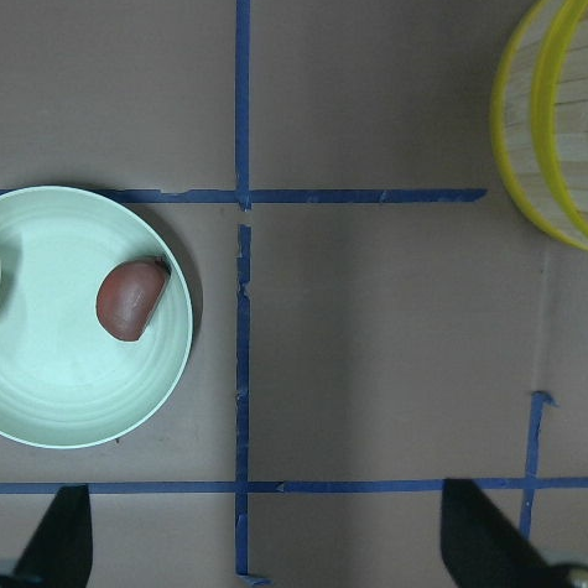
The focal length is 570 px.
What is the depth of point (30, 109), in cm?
42.3
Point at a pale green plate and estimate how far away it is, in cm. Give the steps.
Position in the image: (45, 378)
Edges: (57, 187), (57, 447)
Size in the image = 447 - 187 = 260 px
True size: about 19.6 cm
Depth = focal length * true size / size in the image = 570 * 19.6 / 260 = 43.0 cm
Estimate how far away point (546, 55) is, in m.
0.344
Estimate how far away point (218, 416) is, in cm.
46.6
